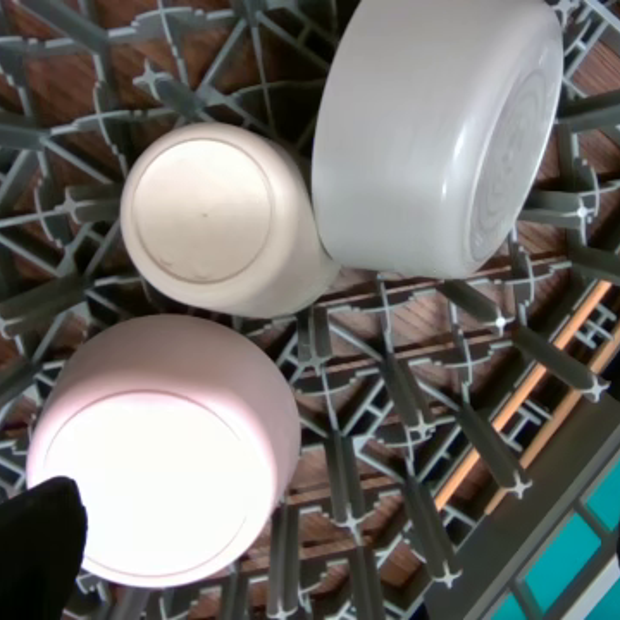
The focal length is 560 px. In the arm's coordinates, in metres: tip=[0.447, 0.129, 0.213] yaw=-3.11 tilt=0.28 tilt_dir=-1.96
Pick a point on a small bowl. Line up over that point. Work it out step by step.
Small bowl: pixel (446, 71)
Spot straight below the gripper: (309, 301)
Error right in the image ≈ 0.036 m
Error up in the image ≈ 0.088 m
Image right, in the arm's axes = (cos(yaw), sin(yaw)) = (cos(-3.11), sin(-3.11)) = (-1.000, -0.032)
Image up, in the arm's axes = (-sin(yaw), cos(yaw)) = (0.032, -1.000)
Move = error right × image right + error up × image up = 0.036 × (-1.000, -0.032) + 0.088 × (0.032, -1.000) = (-0.033, -0.089) m
New position = tip + move = (0.447, 0.129) + (-0.033, -0.089) = (0.414, 0.040) m
Length of the move = √((-0.033)² + (-0.089)²) = 0.095 m
Lined up before the move (within 0.02 m)? 0.095 ≥ 0.02, so no
